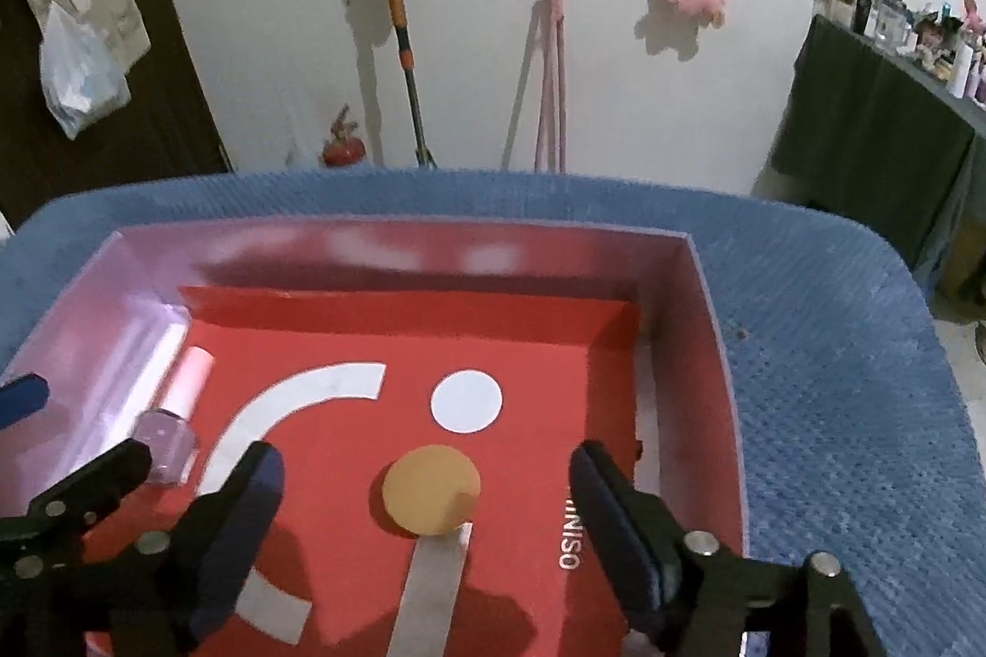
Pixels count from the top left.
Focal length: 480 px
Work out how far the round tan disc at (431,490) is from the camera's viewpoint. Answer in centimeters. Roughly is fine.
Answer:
I'd say 18 centimeters.
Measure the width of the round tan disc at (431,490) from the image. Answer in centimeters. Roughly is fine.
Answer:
I'd estimate 4 centimeters.
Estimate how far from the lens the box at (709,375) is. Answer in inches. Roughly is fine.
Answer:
Close to 6 inches.
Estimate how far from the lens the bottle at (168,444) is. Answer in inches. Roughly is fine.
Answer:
It's about 8 inches away.
